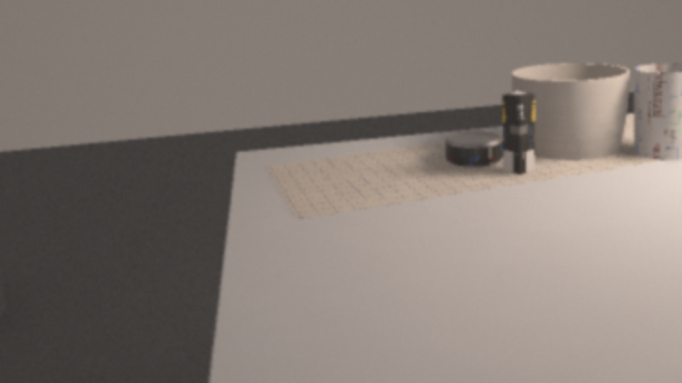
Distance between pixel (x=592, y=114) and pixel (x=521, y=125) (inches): 4.6
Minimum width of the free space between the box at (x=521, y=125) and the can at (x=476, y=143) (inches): 1.1
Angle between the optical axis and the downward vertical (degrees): 71
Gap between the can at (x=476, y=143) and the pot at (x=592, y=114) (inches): 1.3
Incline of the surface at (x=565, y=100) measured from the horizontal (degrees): 89
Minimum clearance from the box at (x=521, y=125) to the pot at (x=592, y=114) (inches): 1.9
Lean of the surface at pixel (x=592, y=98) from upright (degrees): 1
